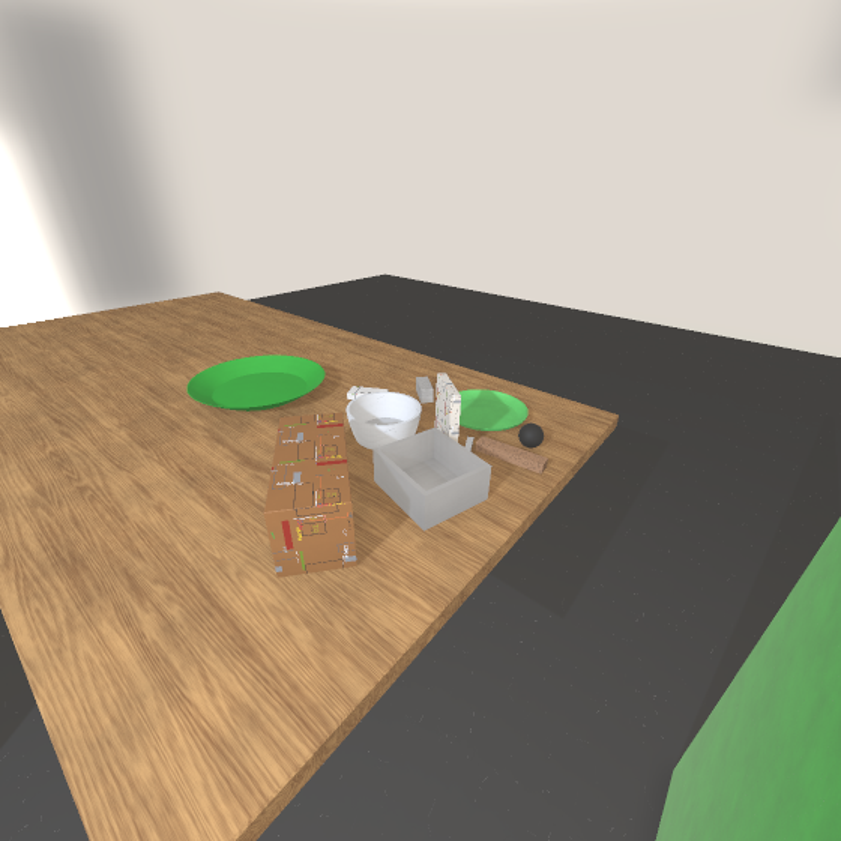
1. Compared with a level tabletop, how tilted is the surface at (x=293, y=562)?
90 degrees
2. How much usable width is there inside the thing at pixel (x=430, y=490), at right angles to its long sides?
9.3 cm
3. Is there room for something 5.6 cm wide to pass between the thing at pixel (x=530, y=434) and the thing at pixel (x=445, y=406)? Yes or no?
yes
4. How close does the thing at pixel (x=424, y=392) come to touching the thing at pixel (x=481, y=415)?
2.6 cm
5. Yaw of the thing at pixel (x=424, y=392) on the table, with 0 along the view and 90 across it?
10 degrees
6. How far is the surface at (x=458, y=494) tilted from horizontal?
90 degrees
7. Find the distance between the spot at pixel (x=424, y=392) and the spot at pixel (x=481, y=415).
11.7 cm
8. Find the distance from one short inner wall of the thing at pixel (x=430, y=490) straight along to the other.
10.6 cm
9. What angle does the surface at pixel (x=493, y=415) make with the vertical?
90 degrees
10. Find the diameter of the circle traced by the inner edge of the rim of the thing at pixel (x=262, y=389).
25.0 cm
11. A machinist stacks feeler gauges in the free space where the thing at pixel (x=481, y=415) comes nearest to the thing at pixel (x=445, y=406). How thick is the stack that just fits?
2.8 cm
